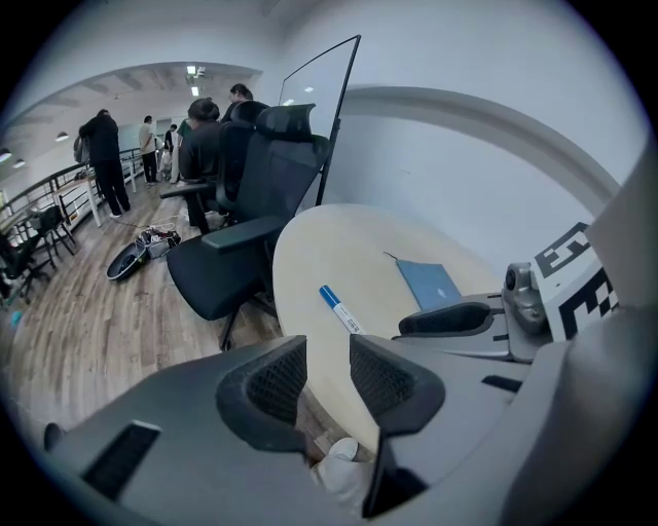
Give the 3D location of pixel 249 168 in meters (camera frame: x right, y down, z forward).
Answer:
(-0.447, -0.521, 0.738)

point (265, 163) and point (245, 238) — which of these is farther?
point (265, 163)

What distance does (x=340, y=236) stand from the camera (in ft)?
1.42

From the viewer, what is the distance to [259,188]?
72.2 cm

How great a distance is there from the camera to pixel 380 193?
109.4 centimetres

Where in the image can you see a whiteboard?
(315, 91)

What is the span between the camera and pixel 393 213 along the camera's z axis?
0.82m

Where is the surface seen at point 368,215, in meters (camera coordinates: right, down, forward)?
(0.175, -0.208, 0.664)

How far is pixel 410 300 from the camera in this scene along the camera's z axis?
281 millimetres

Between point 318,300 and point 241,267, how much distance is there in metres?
0.58

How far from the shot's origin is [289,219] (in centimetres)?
67.3

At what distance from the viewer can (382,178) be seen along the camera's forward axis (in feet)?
3.42

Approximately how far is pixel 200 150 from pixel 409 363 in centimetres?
140.8

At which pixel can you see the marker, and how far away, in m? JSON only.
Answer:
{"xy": [340, 309], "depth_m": 0.224}

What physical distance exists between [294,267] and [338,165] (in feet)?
4.66

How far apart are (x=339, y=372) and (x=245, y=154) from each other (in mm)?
1317

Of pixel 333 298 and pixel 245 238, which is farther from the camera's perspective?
pixel 245 238

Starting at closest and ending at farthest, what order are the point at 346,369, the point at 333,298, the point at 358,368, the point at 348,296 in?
the point at 358,368
the point at 346,369
the point at 333,298
the point at 348,296

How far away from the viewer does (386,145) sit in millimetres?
936
